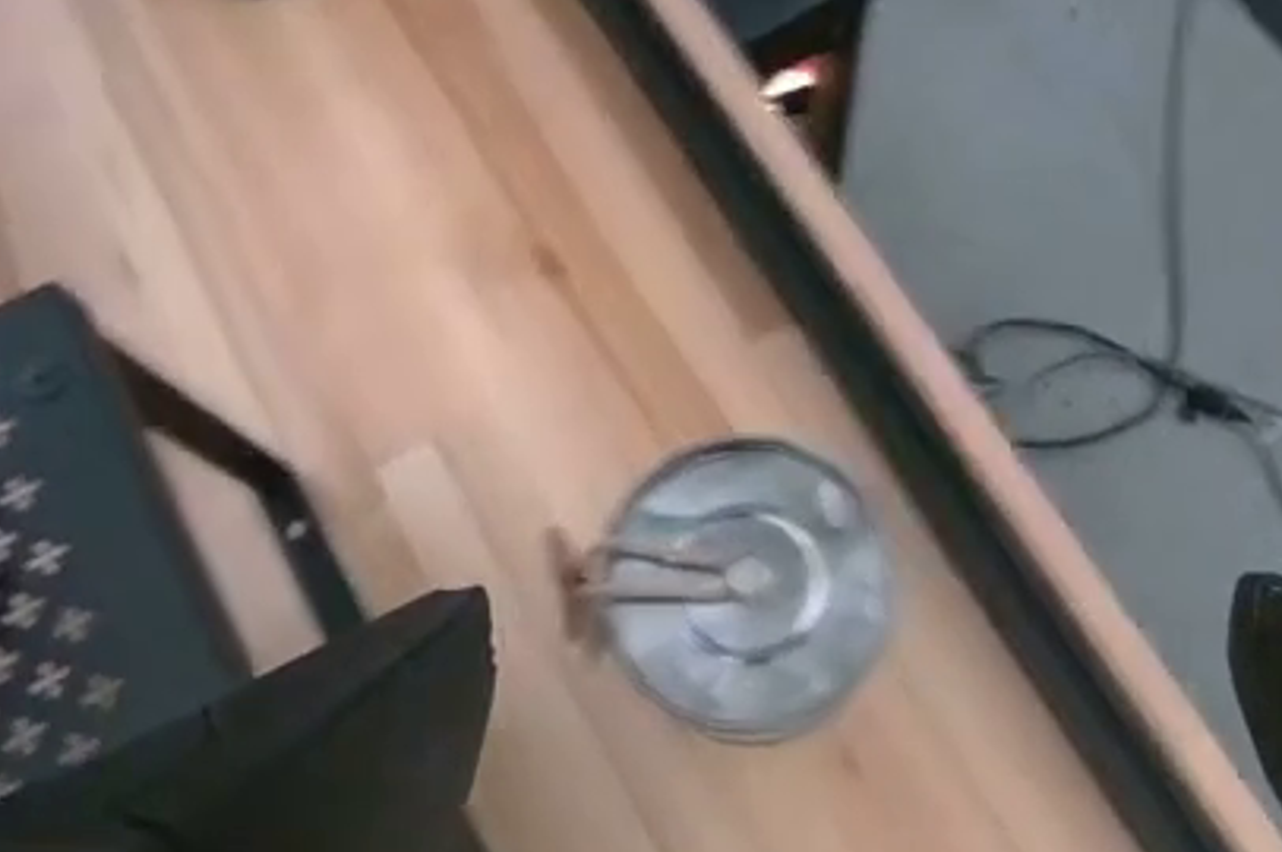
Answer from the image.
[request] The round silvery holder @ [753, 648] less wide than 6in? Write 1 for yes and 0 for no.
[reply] 1
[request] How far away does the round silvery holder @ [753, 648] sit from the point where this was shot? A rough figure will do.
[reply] 0.27m
